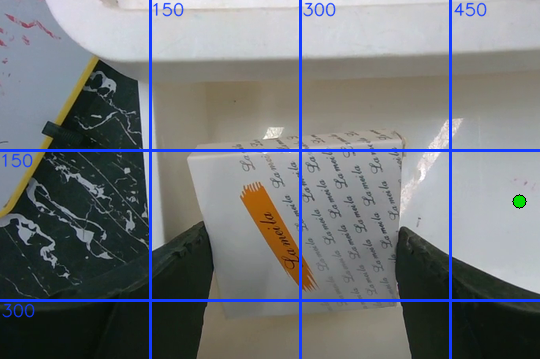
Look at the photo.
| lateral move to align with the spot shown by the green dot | 122 millimetres right. |
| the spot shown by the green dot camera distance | 193 millimetres. |
